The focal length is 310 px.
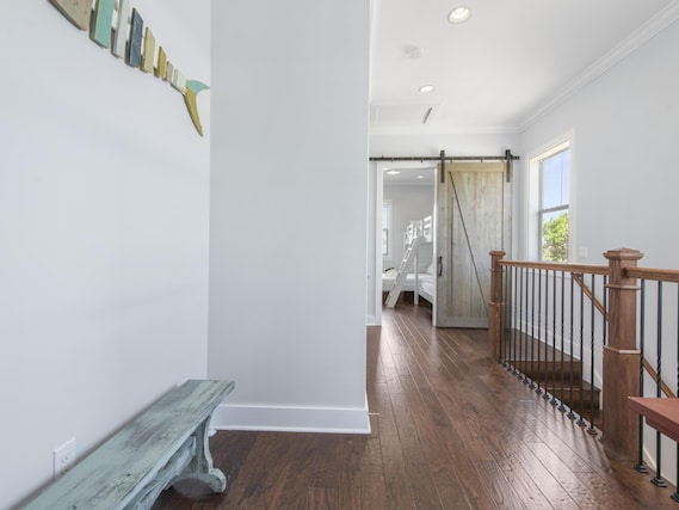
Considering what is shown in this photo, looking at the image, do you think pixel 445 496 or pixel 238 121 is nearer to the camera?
pixel 445 496

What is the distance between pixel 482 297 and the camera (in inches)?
167

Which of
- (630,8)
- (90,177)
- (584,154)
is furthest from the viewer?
(584,154)

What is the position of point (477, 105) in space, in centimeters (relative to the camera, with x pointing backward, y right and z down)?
(-368, 164, -176)

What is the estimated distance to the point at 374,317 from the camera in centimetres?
449

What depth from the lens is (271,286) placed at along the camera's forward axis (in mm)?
1831

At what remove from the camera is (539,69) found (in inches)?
117

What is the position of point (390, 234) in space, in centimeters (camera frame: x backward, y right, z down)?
(-781, 129, -51)

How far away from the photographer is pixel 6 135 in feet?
2.62

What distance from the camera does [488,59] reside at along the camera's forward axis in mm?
2785

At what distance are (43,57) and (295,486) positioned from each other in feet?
5.80

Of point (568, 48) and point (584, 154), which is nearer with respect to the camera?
point (568, 48)

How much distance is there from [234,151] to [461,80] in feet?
8.34

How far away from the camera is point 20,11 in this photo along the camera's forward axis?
0.82 metres

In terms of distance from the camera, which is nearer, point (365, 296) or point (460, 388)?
point (365, 296)

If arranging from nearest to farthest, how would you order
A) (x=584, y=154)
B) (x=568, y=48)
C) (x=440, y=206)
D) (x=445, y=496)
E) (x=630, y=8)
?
(x=445, y=496), (x=630, y=8), (x=568, y=48), (x=584, y=154), (x=440, y=206)

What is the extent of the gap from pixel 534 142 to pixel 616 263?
9.35 feet

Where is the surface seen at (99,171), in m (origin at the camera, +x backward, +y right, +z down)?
(-1.07, -0.81, -0.28)

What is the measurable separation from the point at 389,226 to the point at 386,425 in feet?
20.5

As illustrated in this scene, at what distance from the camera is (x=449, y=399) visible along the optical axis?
7.31ft

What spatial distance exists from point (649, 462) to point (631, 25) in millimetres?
3362

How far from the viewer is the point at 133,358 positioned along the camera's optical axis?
1.24 metres

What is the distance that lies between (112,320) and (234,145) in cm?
113
